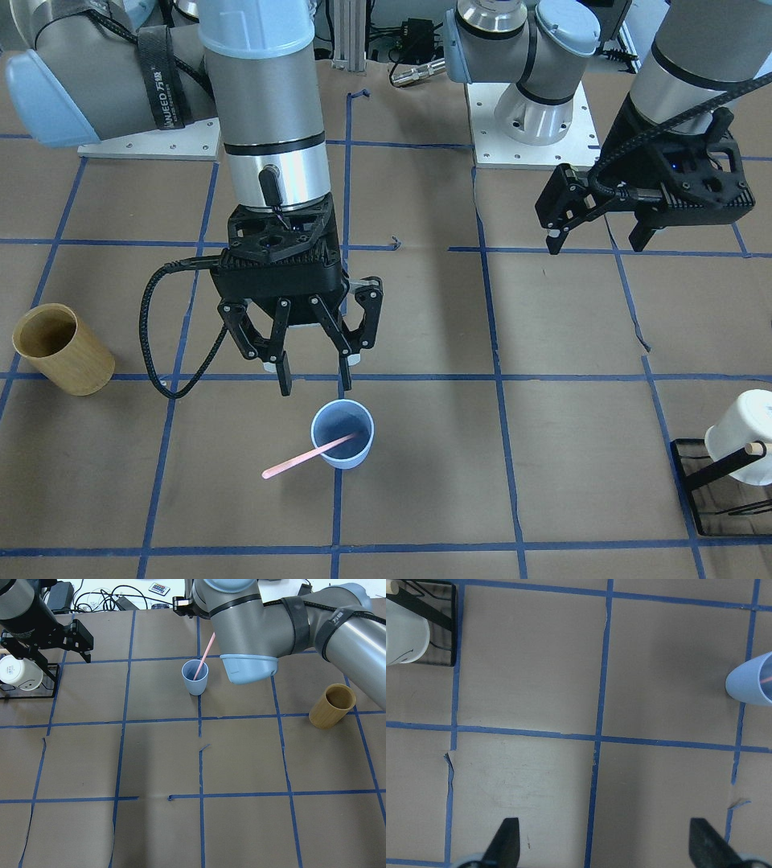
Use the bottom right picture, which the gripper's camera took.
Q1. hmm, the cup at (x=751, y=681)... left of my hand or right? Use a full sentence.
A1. Relative to the gripper, the cup at (x=751, y=681) is on the right.

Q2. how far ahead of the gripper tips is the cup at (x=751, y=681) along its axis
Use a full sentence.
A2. Along where the gripper points, the separation between its tips and the cup at (x=751, y=681) is 0.242 m.

